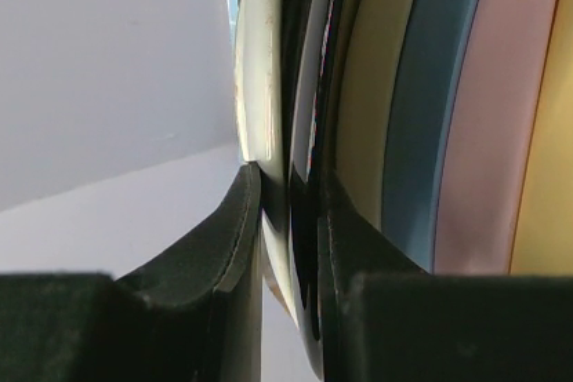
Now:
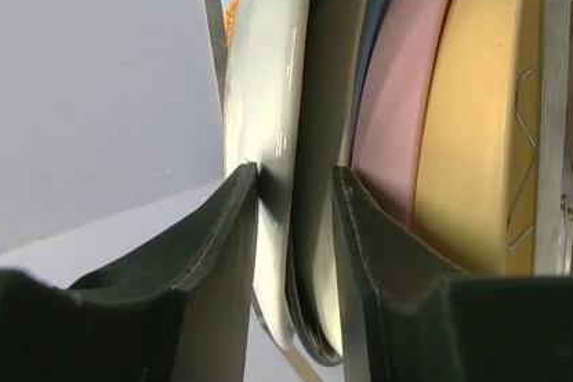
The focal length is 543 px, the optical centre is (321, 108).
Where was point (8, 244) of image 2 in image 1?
[11, 200]
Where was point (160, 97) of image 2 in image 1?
[169, 58]
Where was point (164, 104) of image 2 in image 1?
[173, 65]
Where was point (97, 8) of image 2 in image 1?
out of view
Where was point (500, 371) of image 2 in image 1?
on the gripper
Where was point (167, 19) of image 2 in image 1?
out of view
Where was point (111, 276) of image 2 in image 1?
on the gripper
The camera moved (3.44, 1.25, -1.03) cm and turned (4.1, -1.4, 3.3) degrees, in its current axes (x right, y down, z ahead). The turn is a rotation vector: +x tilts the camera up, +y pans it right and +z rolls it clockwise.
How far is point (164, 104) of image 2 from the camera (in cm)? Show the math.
In image 1: (173, 65)
Lens distortion: small
Without the rotation = (173, 65) rotated by (-4.1, 1.4, -3.3) degrees = (186, 112)
Parallax in x = 186 - 164 = 22 px
Pixels from centre = 186 - 321 = -135 px
Depth = (focal length * move right - pixels from centre * move ahead) / parallax = (543 * 3.44 - (-135) * (-1.03)) / 22 = (1867.92 - 139.05) / 22 = 1728.87 / 22 = 78.6 cm
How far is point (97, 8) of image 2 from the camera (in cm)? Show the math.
In image 1: out of view, so can't triangulate
Depth by eye ≈ 68.5 cm
